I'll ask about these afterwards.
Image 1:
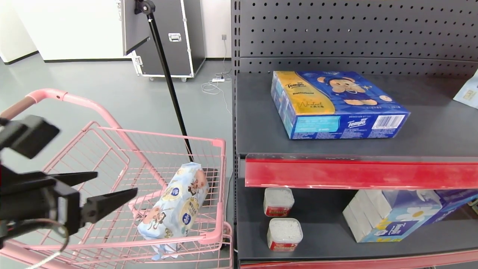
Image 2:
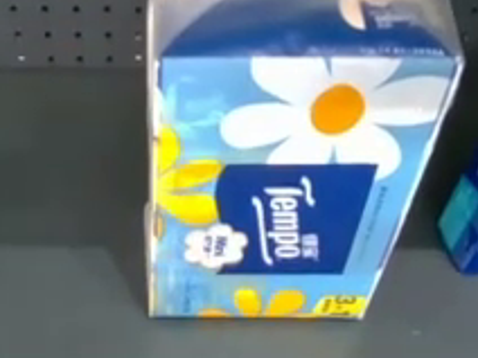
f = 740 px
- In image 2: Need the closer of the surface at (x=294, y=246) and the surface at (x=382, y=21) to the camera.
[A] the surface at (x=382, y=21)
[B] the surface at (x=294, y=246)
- A
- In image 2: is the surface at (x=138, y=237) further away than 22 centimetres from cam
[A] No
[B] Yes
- B
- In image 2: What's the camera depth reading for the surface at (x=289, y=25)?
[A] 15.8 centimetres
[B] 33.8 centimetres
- B
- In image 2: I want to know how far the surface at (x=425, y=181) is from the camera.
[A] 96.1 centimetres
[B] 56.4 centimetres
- B
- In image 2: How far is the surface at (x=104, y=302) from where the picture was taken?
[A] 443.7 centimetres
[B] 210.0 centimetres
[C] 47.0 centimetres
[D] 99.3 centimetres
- C
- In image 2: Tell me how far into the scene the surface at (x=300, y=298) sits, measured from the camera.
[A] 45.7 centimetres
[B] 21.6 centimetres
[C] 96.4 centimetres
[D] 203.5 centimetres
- A
